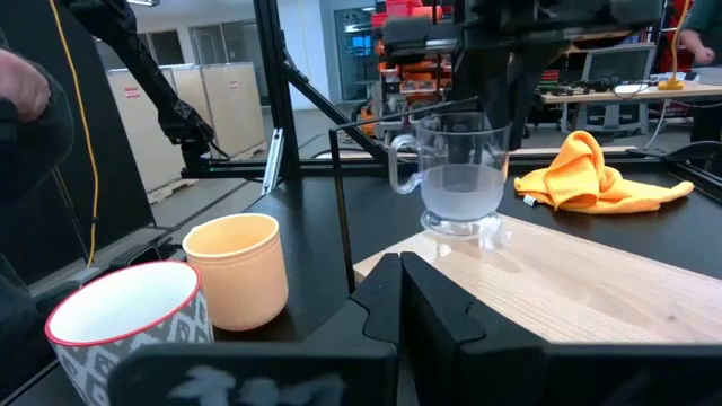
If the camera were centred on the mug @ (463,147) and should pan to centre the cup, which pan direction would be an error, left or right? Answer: Right.
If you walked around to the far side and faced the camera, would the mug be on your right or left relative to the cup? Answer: Left.
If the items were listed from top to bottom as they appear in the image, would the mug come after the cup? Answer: No.
